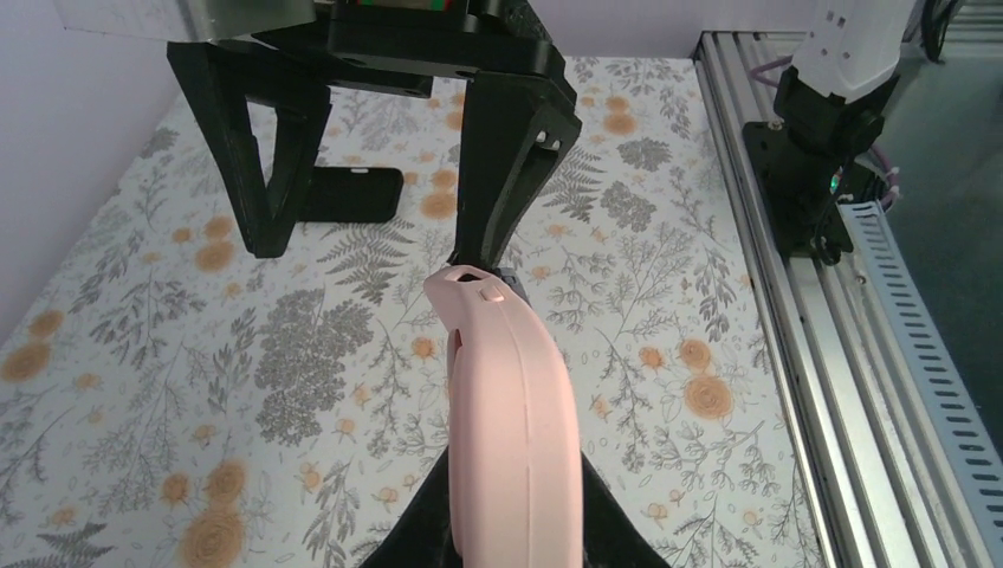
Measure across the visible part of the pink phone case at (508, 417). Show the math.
True size ≈ 1.7 cm
Edges: (448, 424), (575, 410)
Size in pixels = sqrt((575 - 448)^2 + (424 - 410)^2) = 128 px
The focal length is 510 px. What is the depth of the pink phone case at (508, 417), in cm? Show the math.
Depth = focal length * true size / size in pixels = 510 * 1.7 / 128 = 6.8 cm
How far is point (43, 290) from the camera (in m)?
0.51
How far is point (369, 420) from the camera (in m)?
0.42
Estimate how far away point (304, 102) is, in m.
0.21
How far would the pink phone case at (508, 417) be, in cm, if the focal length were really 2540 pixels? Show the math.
Depth = focal length * true size / size in pixels = 2540 * 1.7 / 128 = 33.7 cm
